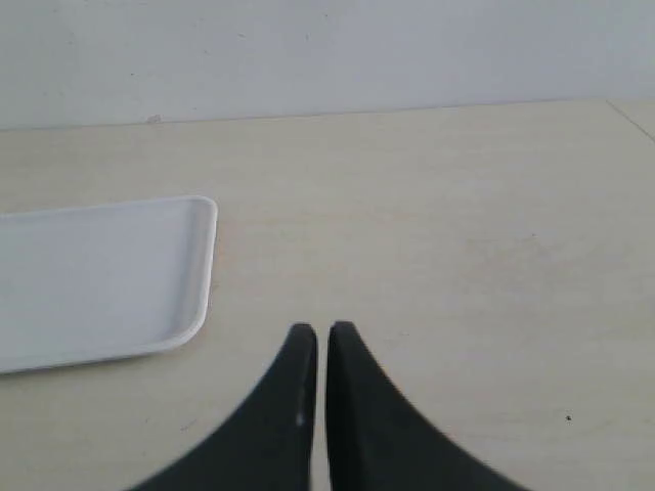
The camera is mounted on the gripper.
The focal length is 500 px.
- extra depth of the point at (175, 228) over the point at (183, 294): 7.1 cm.
- extra depth of the point at (234, 56) over the point at (182, 344): 26.6 cm.
- extra depth of the point at (407, 367) over the point at (396, 431): 23.5 cm.
